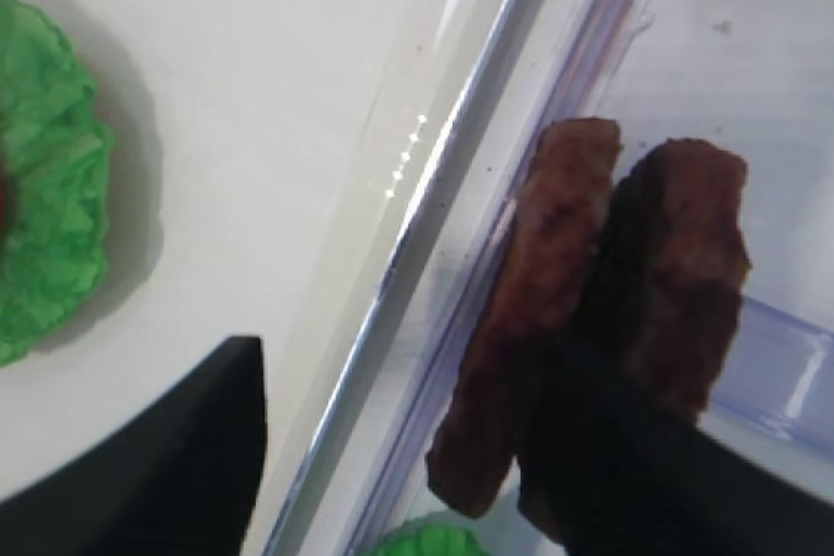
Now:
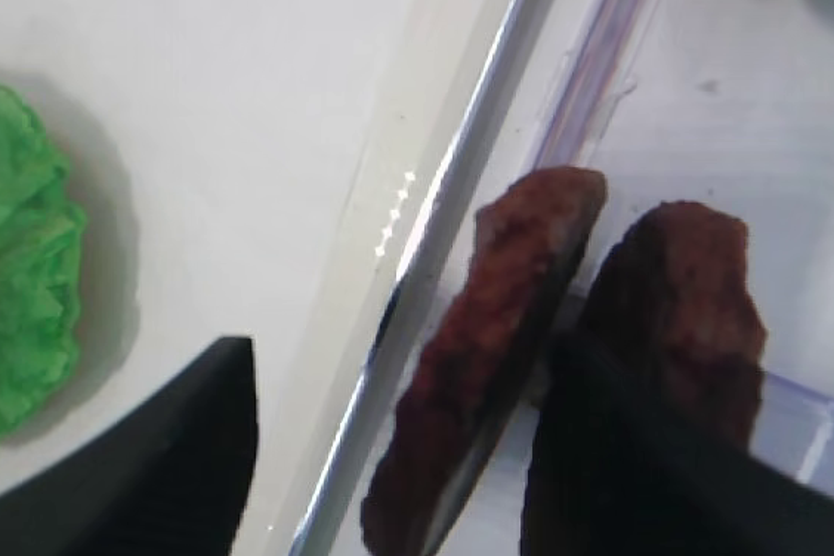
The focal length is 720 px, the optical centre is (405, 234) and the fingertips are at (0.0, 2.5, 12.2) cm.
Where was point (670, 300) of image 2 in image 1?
[664, 231]
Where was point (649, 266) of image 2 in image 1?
[650, 200]
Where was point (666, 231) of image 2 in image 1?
[668, 167]
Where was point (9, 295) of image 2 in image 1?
[41, 208]
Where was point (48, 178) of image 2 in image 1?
[76, 97]
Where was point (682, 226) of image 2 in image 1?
[683, 163]
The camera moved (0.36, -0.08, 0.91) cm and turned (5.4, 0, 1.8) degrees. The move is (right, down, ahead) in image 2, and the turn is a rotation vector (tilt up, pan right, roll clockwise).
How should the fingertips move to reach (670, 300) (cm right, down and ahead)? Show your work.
Same point in image 1: (664, 231)
Lens distortion: small
Corrected for the turn = (664, 231) rotated by (-5.4, 0, -1.8) degrees = (666, 291)
Shift in y = 291 − 300 = -9 px, too small to triangulate
Estimated depth ≈ 11.9 cm
Right of the camera = (x − centre x) × depth ÷ focal length = (670 − 405) × 11.9 ÷ 720 = 4.4 cm
Down from the camera = (y − centre y) × depth ÷ focal length = (300 − 234) × 11.9 ÷ 720 = 1.1 cm
From the fingertips = (right, down, depth) − fingertips = (4.4, 1.1, 11.9) − (0.0, 2.5, 12.2) = (4.4, -1.4, -0.3) cm
If I closed now, would that point be between the fingertips? maybe
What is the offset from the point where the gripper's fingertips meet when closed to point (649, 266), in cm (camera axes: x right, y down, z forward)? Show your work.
Same point in image 1: (650, 200)
Lens distortion: small
Corrected for the turn = (650, 200) rotated by (-5.4, 0, -1.8) degrees = (650, 260)
Shift in y = 260 − 266 = -6 px, too small to triangulate
Estimated depth ≈ 13.1 cm
Right of the camera = (x − centre x) × depth ÷ focal length = (649 − 405) × 13.1 ÷ 720 = 4.4 cm
Down from the camera = (y − centre y) × depth ÷ focal length = (266 − 234) × 13.1 ÷ 720 = 0.6 cm
From the fingertips = (right, down, depth) − fingertips = (4.4, 0.6, 13.1) − (0.0, 2.5, 12.2) = (4.4, -1.9, 0.9) cm
If I closed now, would that point be between the fingertips? maybe
